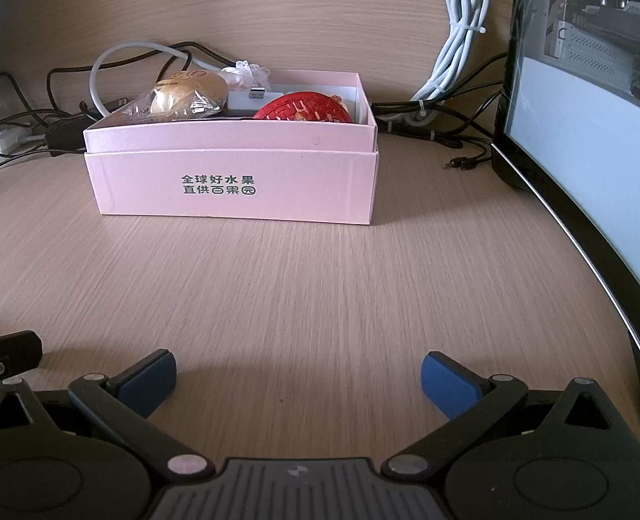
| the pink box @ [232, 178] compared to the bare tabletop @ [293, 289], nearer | bare tabletop |
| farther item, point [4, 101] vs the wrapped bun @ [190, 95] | point [4, 101] |
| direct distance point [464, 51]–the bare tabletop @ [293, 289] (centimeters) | 30.2 |
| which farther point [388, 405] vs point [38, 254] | point [38, 254] |
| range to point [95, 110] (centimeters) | 35.4 |
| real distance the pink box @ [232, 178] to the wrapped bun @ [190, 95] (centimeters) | 7.6 |
